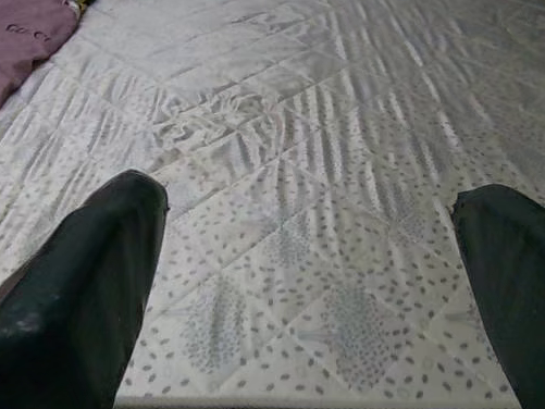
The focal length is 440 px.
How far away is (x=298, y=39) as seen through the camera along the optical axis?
89.5 cm

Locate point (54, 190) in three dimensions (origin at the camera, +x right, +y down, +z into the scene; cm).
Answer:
(-29.4, -1.9, 60.0)

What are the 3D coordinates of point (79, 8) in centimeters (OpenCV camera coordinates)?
(-42.6, -43.5, 95.4)

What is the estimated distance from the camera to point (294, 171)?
627mm

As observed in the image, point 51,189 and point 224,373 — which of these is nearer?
point 224,373

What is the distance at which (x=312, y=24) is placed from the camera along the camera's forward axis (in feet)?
3.097

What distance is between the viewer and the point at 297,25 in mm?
938

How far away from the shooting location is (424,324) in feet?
1.544

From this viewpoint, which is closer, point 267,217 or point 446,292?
point 446,292

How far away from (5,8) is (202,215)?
0.732 metres

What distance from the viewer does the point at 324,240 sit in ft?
1.787

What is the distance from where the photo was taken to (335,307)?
48.5 centimetres

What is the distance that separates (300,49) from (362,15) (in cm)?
22.4

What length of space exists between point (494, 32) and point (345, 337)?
82.1cm

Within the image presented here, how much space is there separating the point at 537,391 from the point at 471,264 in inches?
1.12

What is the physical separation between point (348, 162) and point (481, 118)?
0.266m

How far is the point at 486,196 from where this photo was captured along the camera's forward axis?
9.2cm

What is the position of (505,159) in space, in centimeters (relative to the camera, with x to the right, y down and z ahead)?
(35.0, -6.8, 65.6)

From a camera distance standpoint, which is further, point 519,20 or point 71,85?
point 519,20

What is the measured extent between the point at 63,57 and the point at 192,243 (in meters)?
0.541

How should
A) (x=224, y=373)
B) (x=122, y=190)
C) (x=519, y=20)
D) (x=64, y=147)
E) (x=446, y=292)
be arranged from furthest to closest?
(x=519, y=20) → (x=64, y=147) → (x=446, y=292) → (x=224, y=373) → (x=122, y=190)

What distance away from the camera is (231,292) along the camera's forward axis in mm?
497

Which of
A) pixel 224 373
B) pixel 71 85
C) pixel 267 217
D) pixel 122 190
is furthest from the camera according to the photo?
pixel 71 85
